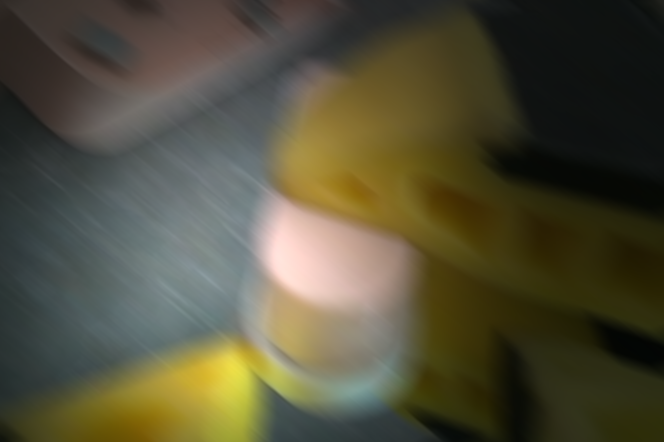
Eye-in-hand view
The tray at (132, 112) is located 131 mm from the end effector's fingertips.
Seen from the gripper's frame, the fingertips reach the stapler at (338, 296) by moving 6 mm to the left, 23 mm up and 11 mm back.
